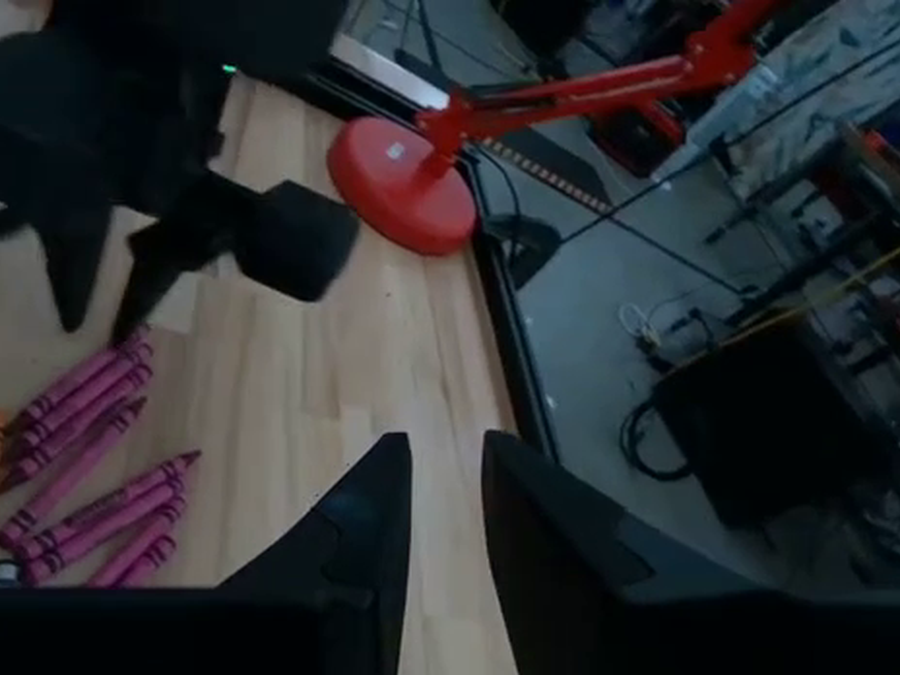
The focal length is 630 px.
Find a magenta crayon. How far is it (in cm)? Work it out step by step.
Pixel: (105, 437)
Edge pixels: (2, 544), (144, 398)
Span in pixels = √((144 - 2)² + (544 - 398)²) = 204 px
Actual span ≈ 8.9 cm
Depth = focal length · actual span / span in pixels = 630 · 8.9 / 204 = 27.5 cm
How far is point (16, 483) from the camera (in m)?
0.26
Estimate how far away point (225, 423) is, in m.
0.34
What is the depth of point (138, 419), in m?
0.31
